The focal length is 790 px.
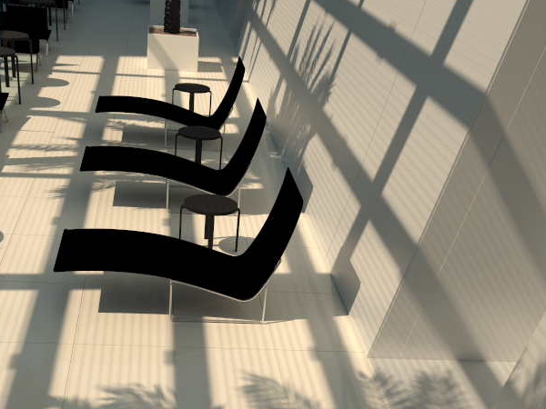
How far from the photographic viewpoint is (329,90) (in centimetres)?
1026

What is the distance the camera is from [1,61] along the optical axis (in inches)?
632

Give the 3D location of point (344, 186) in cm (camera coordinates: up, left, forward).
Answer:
(17, -75, 861)

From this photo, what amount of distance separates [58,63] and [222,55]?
155 inches

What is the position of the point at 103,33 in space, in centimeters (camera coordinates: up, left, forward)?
(389, 399, 2004)

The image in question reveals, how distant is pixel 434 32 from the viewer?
7344 millimetres

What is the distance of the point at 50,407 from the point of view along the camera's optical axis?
550 centimetres

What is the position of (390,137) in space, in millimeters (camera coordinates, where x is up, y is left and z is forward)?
(584, -1078, 7648)

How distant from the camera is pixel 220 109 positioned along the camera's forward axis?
1242 cm

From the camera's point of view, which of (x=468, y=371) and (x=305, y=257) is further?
(x=305, y=257)

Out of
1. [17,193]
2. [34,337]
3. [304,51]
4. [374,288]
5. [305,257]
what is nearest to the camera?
[34,337]

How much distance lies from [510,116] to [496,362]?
210 centimetres

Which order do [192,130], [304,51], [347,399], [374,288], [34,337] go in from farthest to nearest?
[304,51] > [192,130] > [374,288] > [34,337] > [347,399]

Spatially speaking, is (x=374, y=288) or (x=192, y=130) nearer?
(x=374, y=288)

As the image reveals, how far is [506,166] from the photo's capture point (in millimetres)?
6211

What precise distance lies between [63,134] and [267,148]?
296cm

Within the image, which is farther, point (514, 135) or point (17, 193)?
point (17, 193)

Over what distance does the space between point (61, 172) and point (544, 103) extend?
20.8ft

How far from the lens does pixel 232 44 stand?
20.3 m

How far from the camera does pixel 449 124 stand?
21.1 feet

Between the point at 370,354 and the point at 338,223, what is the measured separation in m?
2.09

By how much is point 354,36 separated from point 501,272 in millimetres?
4194

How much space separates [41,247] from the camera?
8.13 m
